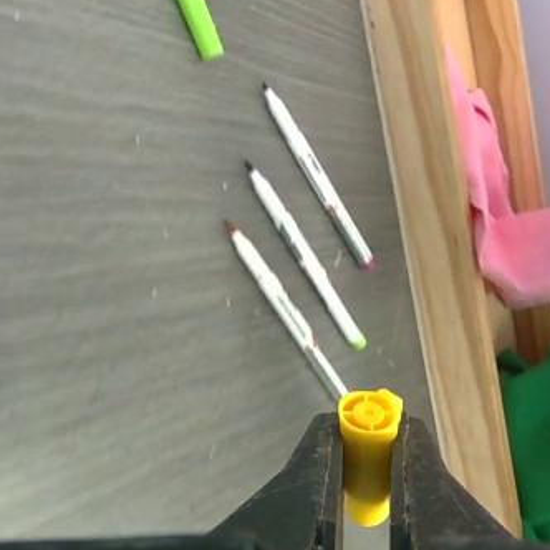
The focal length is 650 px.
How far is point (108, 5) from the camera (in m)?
0.266
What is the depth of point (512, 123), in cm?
63.9
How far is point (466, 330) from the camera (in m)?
0.477
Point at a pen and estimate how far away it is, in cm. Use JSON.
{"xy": [302, 153], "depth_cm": 36.6}
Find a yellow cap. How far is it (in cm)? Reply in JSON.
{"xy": [368, 414], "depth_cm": 12.6}
